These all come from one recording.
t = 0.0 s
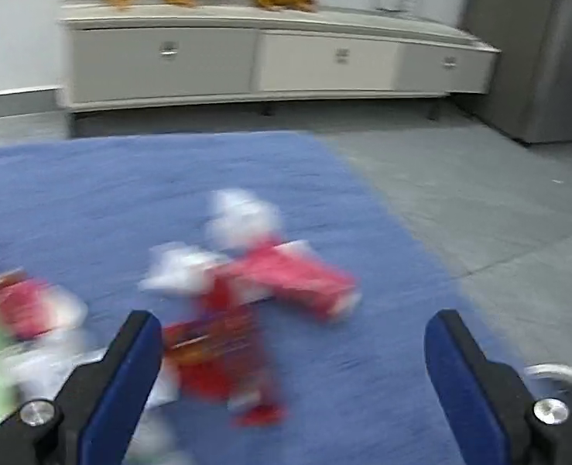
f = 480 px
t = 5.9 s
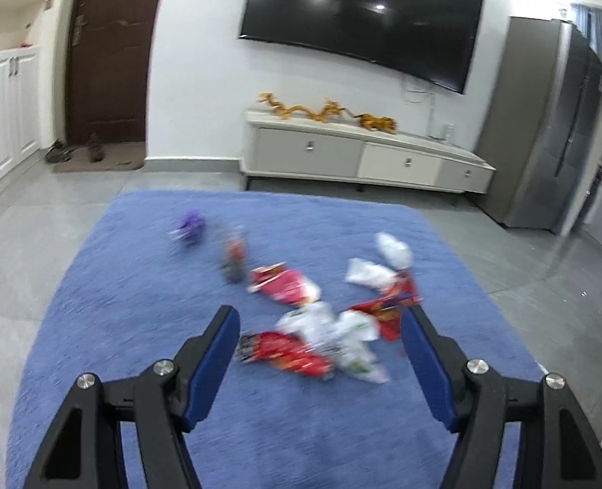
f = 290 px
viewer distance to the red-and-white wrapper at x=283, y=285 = 0.3 m
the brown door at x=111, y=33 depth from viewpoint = 1.4 m
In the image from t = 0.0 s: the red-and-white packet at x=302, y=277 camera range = 0.3 m
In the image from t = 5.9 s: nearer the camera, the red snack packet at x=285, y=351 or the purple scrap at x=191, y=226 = The red snack packet
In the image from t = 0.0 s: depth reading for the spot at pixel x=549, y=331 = 1.0 m
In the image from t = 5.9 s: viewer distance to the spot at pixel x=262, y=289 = 0.3 m
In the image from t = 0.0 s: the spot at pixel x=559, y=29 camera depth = 1.7 m
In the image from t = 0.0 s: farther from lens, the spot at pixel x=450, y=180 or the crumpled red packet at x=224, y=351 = The spot at pixel x=450, y=180
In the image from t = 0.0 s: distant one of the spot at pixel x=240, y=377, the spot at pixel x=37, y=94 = The spot at pixel x=37, y=94
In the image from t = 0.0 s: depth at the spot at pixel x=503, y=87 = 2.0 m
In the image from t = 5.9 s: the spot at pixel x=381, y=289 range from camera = 0.3 m
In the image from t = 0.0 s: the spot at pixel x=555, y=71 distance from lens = 1.8 m
